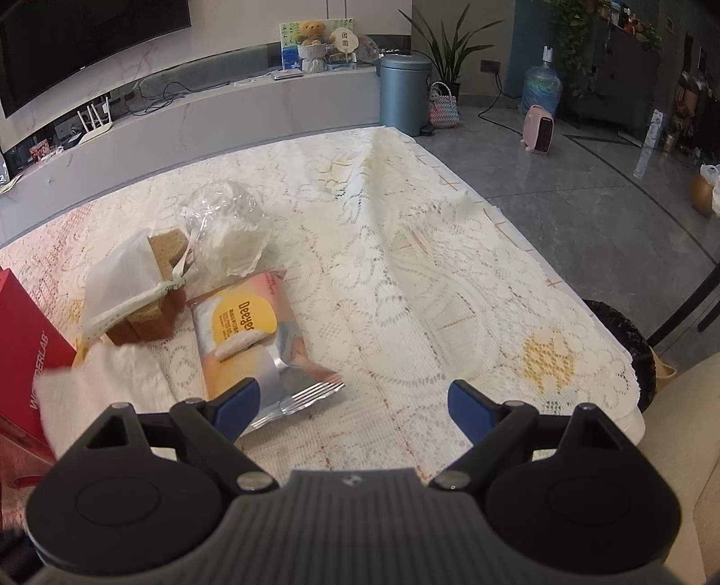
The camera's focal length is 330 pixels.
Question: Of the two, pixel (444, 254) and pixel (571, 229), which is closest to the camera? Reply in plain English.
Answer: I'd say pixel (444, 254).

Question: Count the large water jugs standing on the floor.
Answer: There is one large water jug on the floor.

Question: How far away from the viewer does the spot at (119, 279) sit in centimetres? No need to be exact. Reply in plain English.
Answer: 23cm or so.

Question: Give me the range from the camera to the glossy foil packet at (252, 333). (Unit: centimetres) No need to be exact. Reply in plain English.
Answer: Its depth is about 20cm.

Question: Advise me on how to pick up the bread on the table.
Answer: Grip it gently to avoid squashing it.

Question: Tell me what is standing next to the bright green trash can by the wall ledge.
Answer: The trash can is blue-grey, not green, and a small woven-look bag with a handle stands next to it.

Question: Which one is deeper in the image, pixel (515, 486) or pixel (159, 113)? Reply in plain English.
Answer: Pixel (159, 113) lies farther out.

